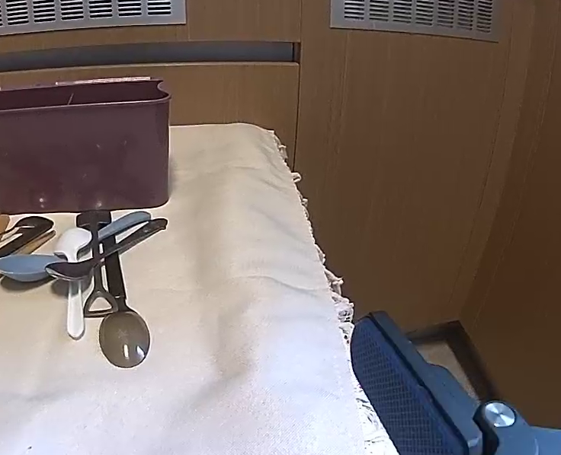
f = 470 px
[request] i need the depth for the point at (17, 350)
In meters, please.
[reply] roughly 0.257 m
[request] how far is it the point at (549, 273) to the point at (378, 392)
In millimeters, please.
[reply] roughly 730 mm
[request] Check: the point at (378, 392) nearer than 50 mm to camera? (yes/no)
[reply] no
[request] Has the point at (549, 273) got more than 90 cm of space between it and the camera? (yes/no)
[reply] no
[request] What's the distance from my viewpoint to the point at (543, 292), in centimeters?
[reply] roughly 70.5 cm
